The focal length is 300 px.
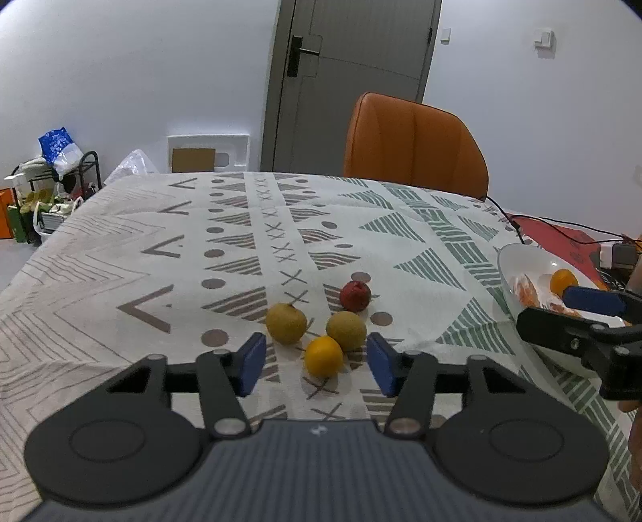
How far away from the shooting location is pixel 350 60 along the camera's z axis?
1319 mm

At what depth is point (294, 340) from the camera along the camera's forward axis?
19.2 centimetres

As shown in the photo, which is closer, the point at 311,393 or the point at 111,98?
the point at 311,393

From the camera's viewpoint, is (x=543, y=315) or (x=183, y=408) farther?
(x=183, y=408)

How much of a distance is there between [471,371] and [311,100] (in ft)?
5.383

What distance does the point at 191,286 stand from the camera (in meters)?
0.215

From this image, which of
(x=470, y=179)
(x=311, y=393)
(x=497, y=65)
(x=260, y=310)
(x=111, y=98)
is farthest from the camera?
(x=111, y=98)

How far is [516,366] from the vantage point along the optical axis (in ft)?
0.653

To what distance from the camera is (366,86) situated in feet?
4.670

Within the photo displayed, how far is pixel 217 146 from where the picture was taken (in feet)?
4.775

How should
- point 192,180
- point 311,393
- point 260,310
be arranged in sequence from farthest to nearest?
point 192,180 > point 260,310 > point 311,393

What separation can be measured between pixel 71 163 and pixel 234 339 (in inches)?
66.91

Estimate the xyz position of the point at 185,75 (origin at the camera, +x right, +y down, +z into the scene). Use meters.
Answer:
(-0.691, -1.001, 1.203)

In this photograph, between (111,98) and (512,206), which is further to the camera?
(111,98)

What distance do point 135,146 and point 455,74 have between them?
5.822 feet

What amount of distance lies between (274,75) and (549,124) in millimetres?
1293

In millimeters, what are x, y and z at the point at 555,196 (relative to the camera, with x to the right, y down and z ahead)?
(812, -247, 760)

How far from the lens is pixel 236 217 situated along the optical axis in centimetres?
32.3

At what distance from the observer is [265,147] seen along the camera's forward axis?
1537mm

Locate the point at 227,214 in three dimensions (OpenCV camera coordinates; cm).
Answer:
(-10.3, -6.2, 32.6)

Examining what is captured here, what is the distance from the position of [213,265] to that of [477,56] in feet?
4.944

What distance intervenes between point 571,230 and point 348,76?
1.331 meters

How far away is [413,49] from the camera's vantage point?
51.75 inches
